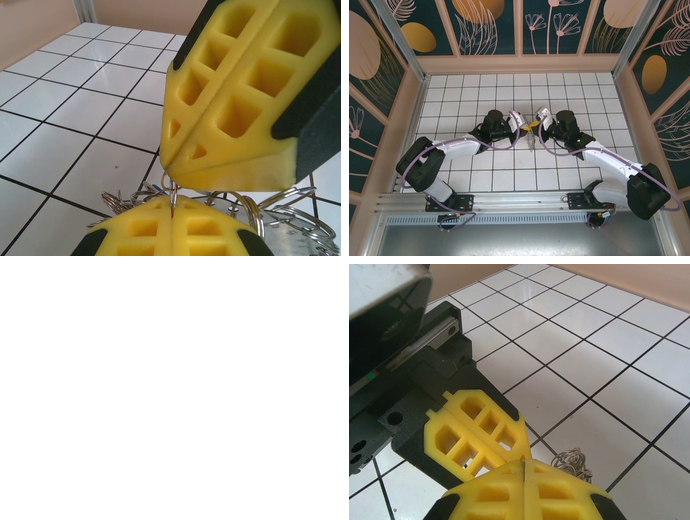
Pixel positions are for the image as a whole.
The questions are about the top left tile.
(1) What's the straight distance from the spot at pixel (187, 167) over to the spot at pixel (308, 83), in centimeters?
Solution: about 3.8 cm
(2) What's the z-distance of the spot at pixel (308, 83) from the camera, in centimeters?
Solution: about 4.7 cm
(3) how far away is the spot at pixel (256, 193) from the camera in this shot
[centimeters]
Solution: about 25.4 cm
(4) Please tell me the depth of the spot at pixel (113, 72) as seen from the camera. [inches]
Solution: about 17.5 in
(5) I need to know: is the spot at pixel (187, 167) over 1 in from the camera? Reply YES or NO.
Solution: YES
